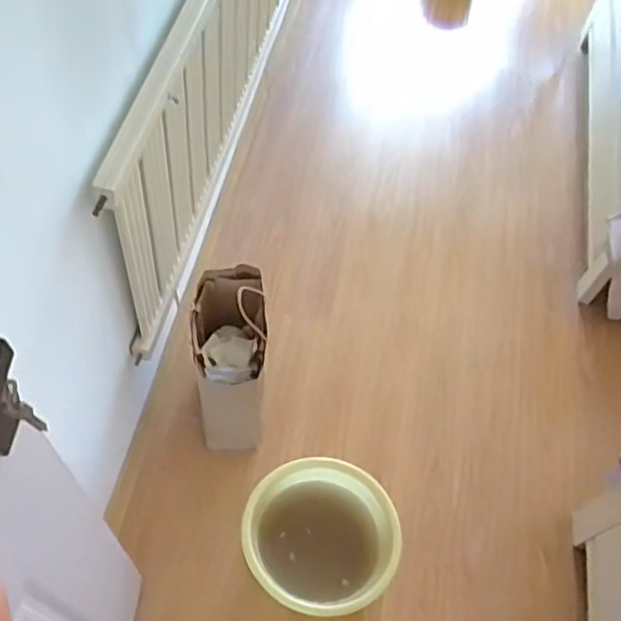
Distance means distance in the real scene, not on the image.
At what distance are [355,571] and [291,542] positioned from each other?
0.149 metres

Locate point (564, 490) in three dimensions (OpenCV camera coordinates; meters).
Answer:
(0.596, 0.431, 1.515)

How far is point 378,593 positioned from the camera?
1295 millimetres

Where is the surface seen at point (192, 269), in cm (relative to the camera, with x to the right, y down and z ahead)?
(-30.9, -10.3, 163.9)

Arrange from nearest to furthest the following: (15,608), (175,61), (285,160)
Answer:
(15,608), (175,61), (285,160)

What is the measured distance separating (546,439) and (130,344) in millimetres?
1024

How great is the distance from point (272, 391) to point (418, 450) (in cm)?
38.4

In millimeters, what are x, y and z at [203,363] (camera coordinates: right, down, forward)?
(-220, 109, 1272)

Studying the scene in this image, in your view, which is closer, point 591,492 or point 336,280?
point 591,492

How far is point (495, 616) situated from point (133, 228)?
1.088 meters

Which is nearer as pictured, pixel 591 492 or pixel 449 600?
pixel 449 600

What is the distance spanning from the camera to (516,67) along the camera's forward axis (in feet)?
8.192

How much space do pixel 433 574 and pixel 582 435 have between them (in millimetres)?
530

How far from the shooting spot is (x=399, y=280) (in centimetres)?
181.8

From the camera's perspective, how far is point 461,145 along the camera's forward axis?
2.061 meters

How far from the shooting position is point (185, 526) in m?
1.357

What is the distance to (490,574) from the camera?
1.381 metres

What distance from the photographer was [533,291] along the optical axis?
178.7 centimetres

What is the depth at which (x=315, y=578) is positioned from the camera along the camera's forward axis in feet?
4.225

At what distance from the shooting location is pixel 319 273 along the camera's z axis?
1.771m

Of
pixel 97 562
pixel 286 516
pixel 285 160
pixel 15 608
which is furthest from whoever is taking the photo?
pixel 285 160

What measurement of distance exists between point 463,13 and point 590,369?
5.117 ft
